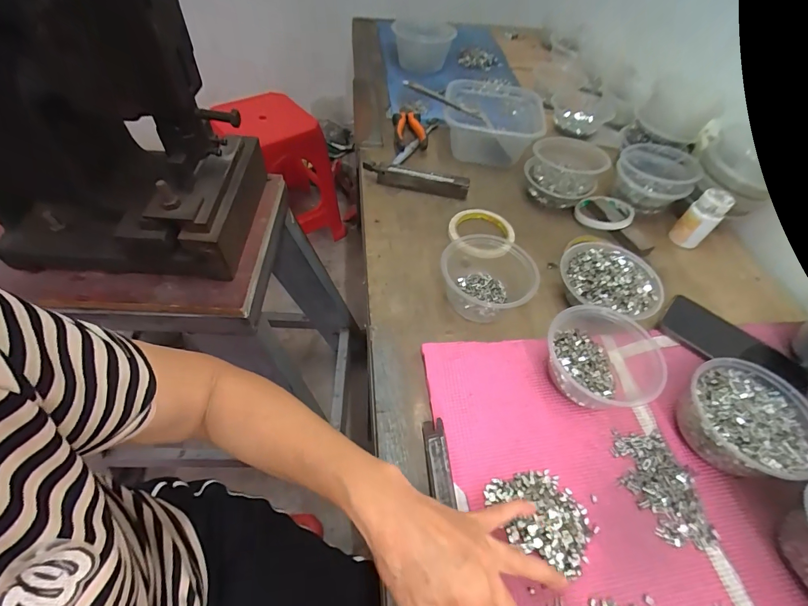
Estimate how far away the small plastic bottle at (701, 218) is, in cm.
57.7
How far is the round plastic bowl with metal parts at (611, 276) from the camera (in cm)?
49.1
